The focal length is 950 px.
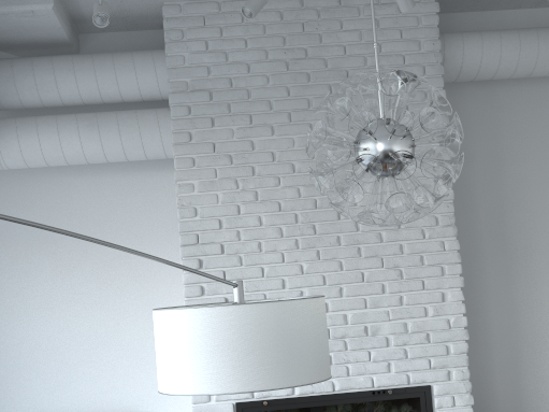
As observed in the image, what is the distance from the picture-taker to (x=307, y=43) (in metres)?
5.72

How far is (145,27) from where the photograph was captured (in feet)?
20.3

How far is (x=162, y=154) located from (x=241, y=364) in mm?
3755

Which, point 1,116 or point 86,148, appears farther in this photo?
point 1,116

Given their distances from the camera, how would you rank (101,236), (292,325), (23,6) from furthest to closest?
(101,236)
(23,6)
(292,325)

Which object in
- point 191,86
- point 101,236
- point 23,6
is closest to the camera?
point 23,6

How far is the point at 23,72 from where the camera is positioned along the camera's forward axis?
5693 mm

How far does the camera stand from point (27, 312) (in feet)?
19.8

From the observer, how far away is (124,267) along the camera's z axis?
6.11 metres

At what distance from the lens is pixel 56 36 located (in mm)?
5724

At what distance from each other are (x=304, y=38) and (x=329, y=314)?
5.42 ft

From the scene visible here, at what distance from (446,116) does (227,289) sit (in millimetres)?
1675

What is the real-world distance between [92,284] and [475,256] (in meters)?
2.50

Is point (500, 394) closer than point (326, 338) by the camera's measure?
No

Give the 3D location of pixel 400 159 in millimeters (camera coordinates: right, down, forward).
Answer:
(414, -152, 3141)

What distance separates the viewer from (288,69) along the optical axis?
18.7ft

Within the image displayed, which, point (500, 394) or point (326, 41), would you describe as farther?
point (500, 394)

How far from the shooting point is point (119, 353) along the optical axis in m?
6.06

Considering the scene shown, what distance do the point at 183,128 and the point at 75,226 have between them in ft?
3.50

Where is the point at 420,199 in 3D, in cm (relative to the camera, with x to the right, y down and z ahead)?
(53, -2, 348)

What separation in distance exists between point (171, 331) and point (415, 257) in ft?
11.8

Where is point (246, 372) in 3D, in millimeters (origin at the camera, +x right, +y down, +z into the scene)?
(-63, 377, 2150)

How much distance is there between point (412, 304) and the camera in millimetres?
5638
